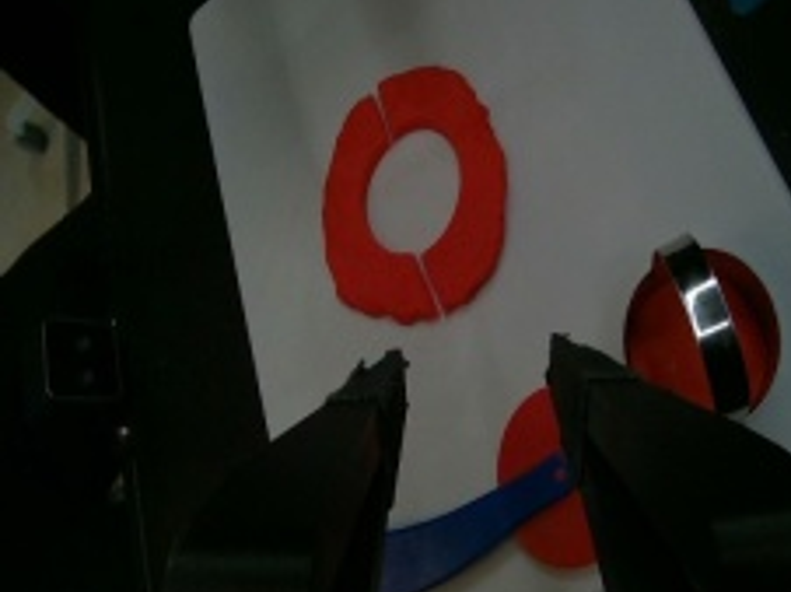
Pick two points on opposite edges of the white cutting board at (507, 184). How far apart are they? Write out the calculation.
Real span ~ 30.4 cm
Endpoints: (231, 238), (753, 136)
Span in pixels = sqrt((753 - 231)**2 + (238 - 136)**2) = 532 px
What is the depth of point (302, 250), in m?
0.337
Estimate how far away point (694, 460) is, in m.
0.084
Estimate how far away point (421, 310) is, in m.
0.295
